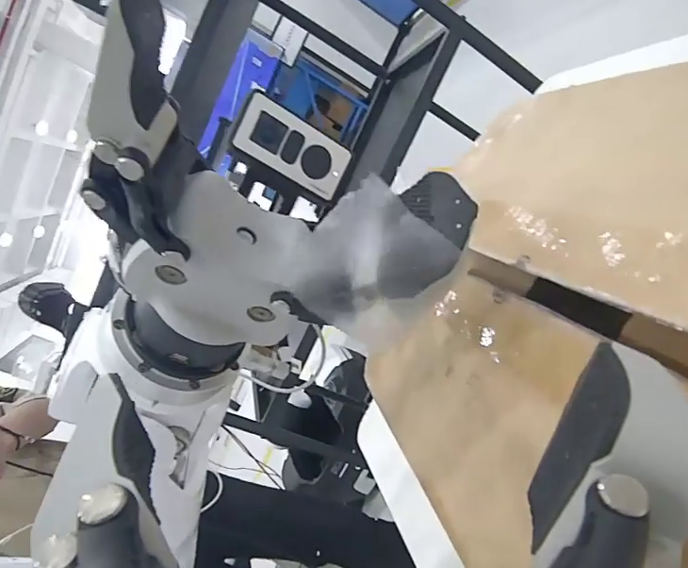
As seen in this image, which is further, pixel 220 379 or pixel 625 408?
pixel 220 379

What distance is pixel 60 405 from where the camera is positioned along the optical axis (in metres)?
0.28

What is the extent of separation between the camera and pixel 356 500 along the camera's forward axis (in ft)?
5.27

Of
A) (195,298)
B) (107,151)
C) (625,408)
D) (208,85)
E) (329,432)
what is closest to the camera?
(625,408)

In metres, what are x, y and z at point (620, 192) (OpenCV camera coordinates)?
(0.113, -0.036, 0.187)

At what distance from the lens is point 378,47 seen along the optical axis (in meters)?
4.27

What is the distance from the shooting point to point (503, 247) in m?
0.23

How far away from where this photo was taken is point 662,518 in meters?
0.07

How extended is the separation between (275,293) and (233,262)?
2.2 centimetres

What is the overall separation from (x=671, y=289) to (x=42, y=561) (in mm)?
175

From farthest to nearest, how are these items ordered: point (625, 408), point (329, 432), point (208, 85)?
point (329, 432), point (208, 85), point (625, 408)

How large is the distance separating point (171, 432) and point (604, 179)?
0.914 feet

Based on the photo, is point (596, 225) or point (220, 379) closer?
point (596, 225)

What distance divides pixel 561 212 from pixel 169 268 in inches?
6.93

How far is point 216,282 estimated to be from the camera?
0.638 feet

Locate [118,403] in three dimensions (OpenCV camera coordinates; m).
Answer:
(-0.050, 0.027, 0.100)

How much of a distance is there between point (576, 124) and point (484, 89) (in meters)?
2.37

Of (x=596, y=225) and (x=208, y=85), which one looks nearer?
(x=596, y=225)

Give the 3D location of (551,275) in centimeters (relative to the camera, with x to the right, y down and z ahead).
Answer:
(8.7, -0.1, 19.2)

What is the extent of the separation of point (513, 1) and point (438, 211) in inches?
116.24

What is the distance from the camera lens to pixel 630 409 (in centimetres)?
8.0

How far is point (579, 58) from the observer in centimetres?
175.6

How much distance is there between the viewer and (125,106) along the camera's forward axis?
5.65 inches
